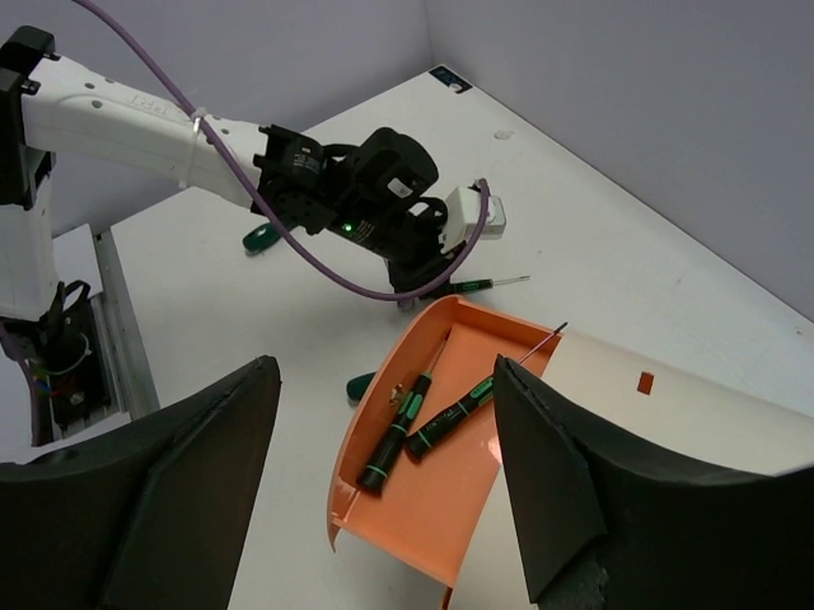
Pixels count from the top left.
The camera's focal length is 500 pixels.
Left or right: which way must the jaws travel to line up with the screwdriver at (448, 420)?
right
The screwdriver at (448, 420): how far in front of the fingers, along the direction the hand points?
8.4 cm
